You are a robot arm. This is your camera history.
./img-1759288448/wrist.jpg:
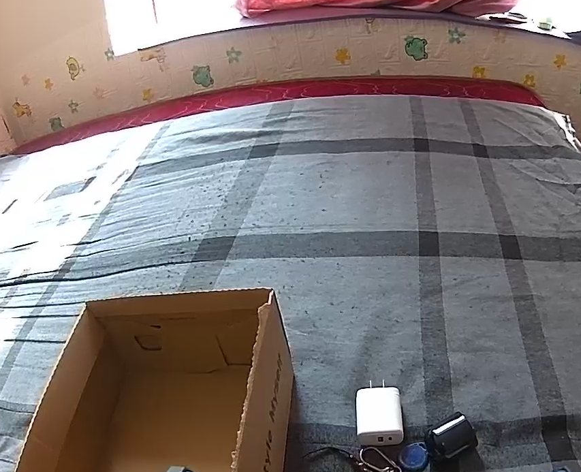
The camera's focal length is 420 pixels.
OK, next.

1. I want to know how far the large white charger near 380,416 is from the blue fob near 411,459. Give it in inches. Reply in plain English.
The large white charger near 380,416 and the blue fob near 411,459 are 1.9 inches apart.
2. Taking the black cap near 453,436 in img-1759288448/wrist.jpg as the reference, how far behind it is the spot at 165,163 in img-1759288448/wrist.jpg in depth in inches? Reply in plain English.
The depth offset of the spot at 165,163 in img-1759288448/wrist.jpg relative to the black cap near 453,436 in img-1759288448/wrist.jpg is 23.1 inches.
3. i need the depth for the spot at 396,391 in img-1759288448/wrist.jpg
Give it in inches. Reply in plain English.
The depth of the spot at 396,391 in img-1759288448/wrist.jpg is 14.4 inches.
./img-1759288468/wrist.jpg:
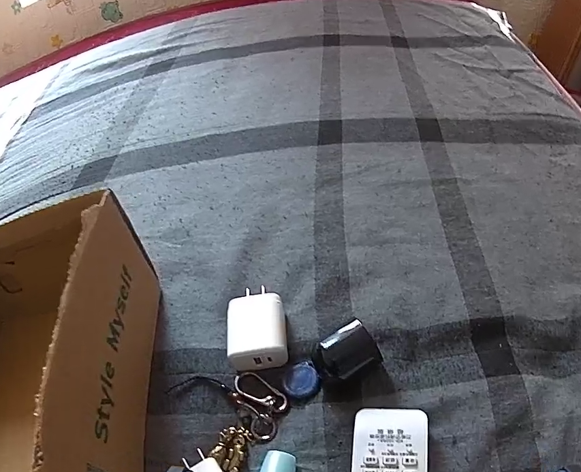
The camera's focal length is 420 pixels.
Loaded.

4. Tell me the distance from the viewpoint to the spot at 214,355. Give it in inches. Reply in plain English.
The camera sees the spot at 214,355 at a depth of 12.2 inches.
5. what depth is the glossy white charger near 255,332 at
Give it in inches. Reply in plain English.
The distance between the camera and the glossy white charger near 255,332 comes out to 11.6 inches.
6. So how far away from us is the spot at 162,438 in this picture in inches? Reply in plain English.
The camera sees the spot at 162,438 at a depth of 10.5 inches.
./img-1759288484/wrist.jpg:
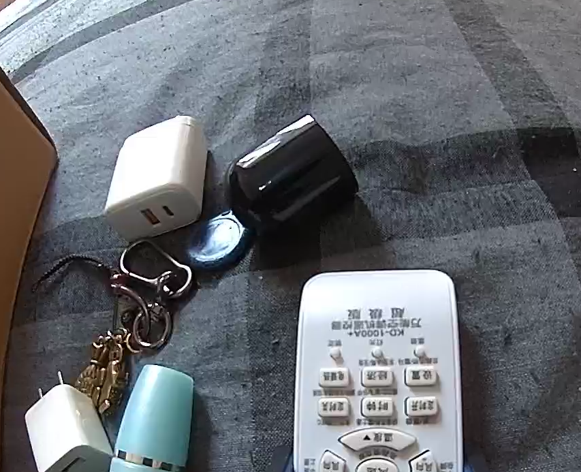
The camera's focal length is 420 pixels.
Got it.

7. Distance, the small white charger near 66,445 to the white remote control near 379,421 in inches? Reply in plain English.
Between the small white charger near 66,445 and the white remote control near 379,421, the distance is 4.3 inches.
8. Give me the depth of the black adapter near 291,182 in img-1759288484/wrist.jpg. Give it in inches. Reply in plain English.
Along the camera's viewing axis, the black adapter near 291,182 in img-1759288484/wrist.jpg is 5.6 inches out.
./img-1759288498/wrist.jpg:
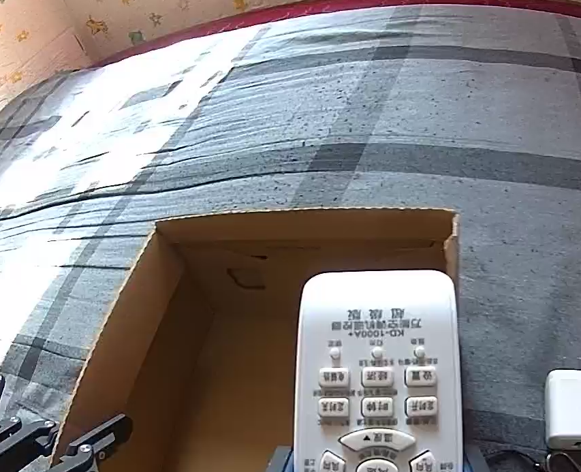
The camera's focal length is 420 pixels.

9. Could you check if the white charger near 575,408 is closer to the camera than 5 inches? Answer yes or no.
no
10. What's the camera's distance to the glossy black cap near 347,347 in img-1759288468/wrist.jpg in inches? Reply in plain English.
Relative to the camera, the glossy black cap near 347,347 in img-1759288468/wrist.jpg sits at a depth of 10.4 inches.
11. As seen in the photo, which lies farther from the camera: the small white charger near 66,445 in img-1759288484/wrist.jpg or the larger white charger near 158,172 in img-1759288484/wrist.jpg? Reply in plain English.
Comparing how far the small white charger near 66,445 in img-1759288484/wrist.jpg and the larger white charger near 158,172 in img-1759288484/wrist.jpg are from the camera, the farther is the larger white charger.
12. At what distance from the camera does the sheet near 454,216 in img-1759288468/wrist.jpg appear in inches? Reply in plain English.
The picture puts the sheet near 454,216 in img-1759288468/wrist.jpg at a depth of 14.6 inches.
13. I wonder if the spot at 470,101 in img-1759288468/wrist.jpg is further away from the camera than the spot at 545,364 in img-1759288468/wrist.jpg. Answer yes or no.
yes
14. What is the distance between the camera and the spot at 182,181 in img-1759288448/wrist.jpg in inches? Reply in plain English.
The distance from the camera to the spot at 182,181 in img-1759288448/wrist.jpg is 32.1 inches.
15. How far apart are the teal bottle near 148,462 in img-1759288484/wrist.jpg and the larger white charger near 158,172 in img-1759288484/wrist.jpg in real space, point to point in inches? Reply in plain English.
A straight line from the teal bottle near 148,462 in img-1759288484/wrist.jpg to the larger white charger near 158,172 in img-1759288484/wrist.jpg would be 4.4 inches long.
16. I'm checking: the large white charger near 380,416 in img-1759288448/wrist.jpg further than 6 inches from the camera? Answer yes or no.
yes
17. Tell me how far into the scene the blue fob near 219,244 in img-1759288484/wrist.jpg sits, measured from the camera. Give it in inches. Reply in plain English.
The blue fob near 219,244 in img-1759288484/wrist.jpg lies at roughly 6.5 inches from the camera.
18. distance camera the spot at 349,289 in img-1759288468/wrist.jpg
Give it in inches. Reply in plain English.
Seen from the camera, the spot at 349,289 in img-1759288468/wrist.jpg lies at a depth of 12.9 inches.
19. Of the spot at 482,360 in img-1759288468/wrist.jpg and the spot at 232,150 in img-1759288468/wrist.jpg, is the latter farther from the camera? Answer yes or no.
yes
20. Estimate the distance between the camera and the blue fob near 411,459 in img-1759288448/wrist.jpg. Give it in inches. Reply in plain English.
Looking through the camera, the blue fob near 411,459 in img-1759288448/wrist.jpg is about 12.7 inches away.
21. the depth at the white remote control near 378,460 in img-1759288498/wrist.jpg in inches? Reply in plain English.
The distance between the lens and the white remote control near 378,460 in img-1759288498/wrist.jpg is 3.7 inches.
